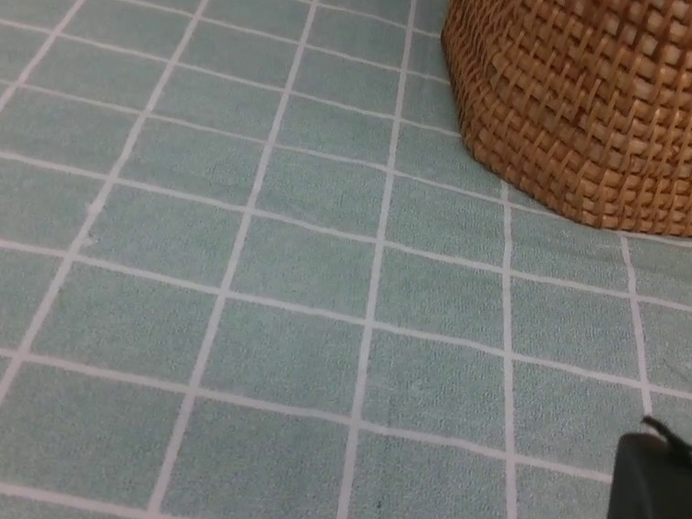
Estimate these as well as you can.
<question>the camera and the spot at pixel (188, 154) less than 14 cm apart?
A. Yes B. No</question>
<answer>B.</answer>
